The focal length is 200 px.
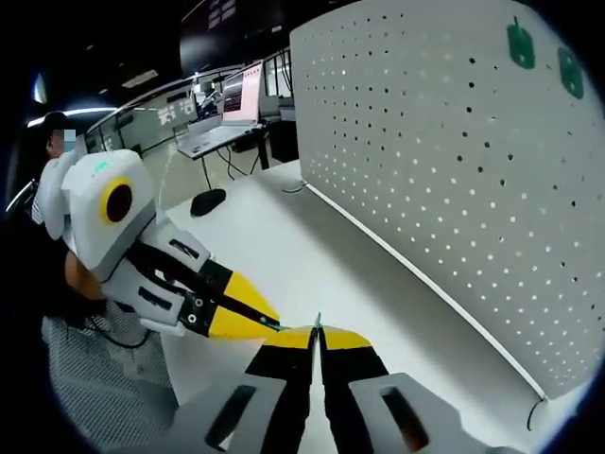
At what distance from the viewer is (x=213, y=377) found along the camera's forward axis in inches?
6.47

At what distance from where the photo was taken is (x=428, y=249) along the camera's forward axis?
0.759ft

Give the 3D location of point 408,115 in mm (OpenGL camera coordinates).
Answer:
(105, 129, -177)

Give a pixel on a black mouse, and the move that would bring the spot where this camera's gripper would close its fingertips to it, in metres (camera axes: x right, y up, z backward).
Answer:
(208, 200), offset (-0.263, 0.129, -0.296)

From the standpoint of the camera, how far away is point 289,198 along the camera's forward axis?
44.1 cm

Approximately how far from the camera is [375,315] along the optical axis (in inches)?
8.89

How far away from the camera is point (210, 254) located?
134 millimetres

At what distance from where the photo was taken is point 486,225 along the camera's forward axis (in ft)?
0.48

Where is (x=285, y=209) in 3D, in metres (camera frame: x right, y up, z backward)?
(-0.060, 0.046, -0.407)

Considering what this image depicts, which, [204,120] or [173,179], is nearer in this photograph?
[173,179]

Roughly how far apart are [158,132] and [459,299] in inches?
250.01

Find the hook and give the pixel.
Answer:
(318, 321)

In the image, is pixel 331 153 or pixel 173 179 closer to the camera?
pixel 331 153

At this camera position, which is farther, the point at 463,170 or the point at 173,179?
the point at 173,179

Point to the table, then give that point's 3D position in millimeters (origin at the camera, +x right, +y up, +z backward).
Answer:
(302, 246), at (-19, -24, -325)

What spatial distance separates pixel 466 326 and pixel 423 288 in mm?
90

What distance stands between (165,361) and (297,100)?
0.51 m

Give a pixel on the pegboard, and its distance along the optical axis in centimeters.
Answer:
[454, 170], 16.0 centimeters

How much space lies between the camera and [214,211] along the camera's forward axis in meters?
0.42

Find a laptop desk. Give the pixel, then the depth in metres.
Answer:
(227, 123), 0.718 metres

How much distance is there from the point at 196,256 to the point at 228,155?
11.883ft

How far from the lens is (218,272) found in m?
0.13
